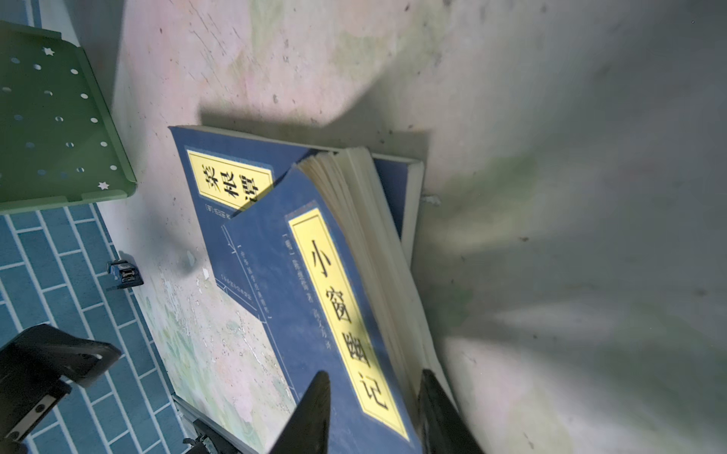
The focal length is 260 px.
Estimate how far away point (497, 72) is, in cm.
7.6
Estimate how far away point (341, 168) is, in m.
0.092
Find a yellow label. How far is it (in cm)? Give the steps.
Location: (311, 235)
Opposite edges: (303, 214), (387, 425)
Apparent span = √((387 - 303)² + (425 - 214)²) = 227 px
Actual span ≈ 8.9 cm
Depth = focal length × actual span / apparent span = 260 × 8.9 / 227 = 10.2 cm
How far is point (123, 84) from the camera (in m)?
0.274
